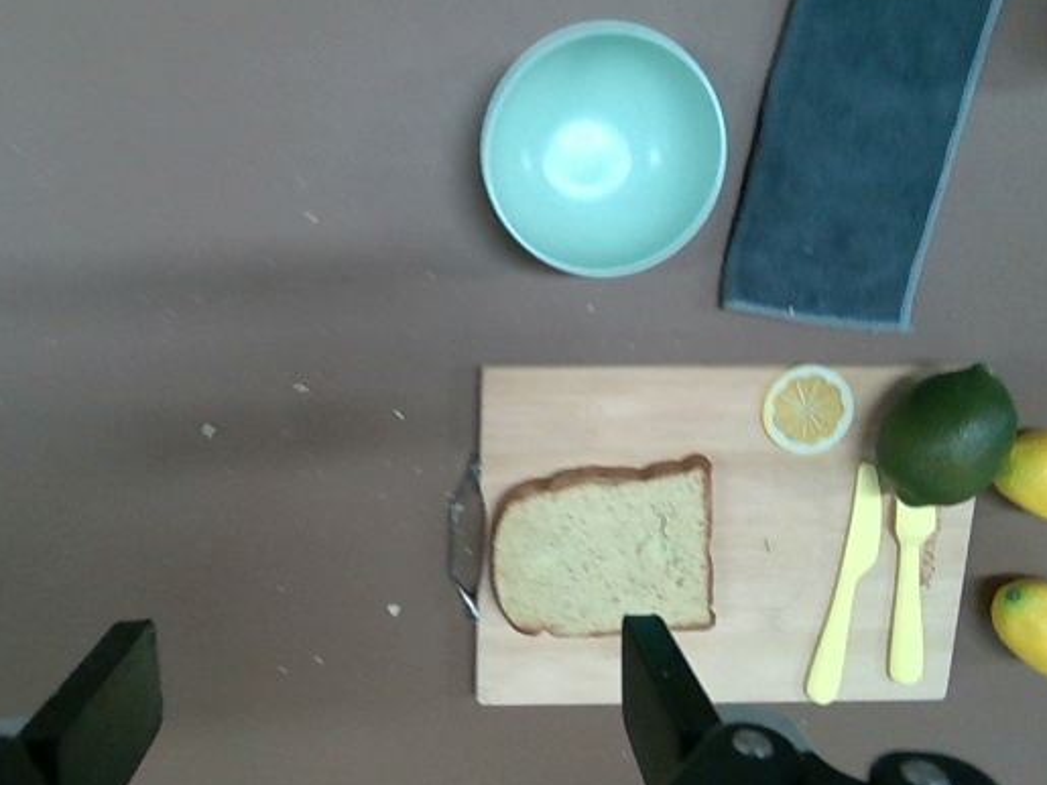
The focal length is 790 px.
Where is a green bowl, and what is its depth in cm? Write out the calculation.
Position in the image: (604, 141)
Edge pixels: (515, 237), (692, 60)
Size in pixels = sqrt((692 - 515)^2 + (237 - 60)^2) = 250 px
Physical size ≈ 13.3 cm
Depth = focal length * physical size / size in pixels = 790 * 13.3 / 250 = 42.0 cm
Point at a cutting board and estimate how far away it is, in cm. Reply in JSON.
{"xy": [549, 419], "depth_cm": 49.8}
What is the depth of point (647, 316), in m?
0.498
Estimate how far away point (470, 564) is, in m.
0.523
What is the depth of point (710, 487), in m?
0.510
